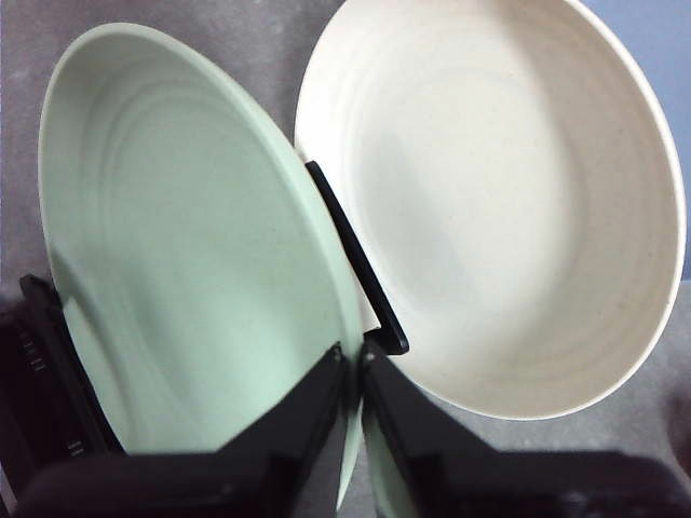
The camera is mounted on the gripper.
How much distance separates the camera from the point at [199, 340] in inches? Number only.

7.9

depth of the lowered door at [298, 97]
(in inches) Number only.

Not visible

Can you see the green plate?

Yes

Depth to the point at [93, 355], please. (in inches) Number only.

9.7

